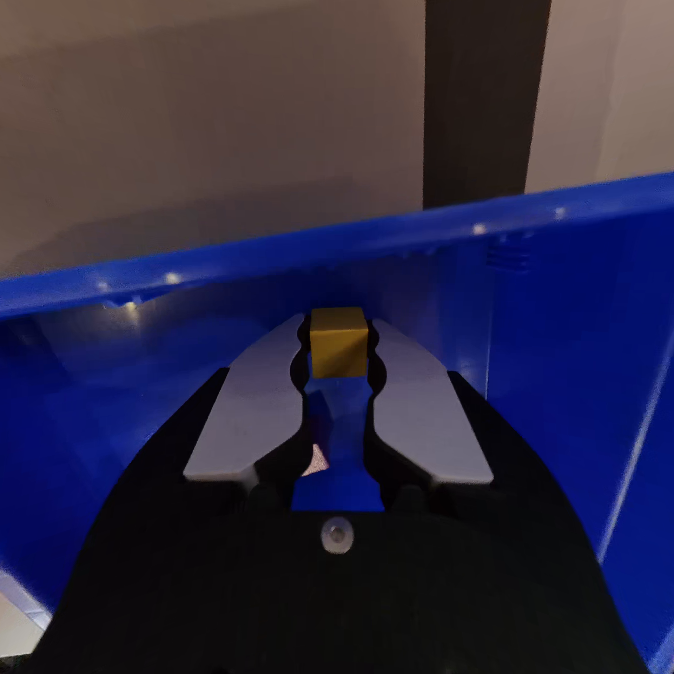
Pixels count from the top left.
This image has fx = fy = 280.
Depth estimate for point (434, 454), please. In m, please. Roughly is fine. 0.07
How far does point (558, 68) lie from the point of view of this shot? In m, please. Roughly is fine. 0.12
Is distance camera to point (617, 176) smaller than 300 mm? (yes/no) yes
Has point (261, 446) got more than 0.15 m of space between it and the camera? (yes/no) no
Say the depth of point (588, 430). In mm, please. 108
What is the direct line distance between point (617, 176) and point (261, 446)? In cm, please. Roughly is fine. 19
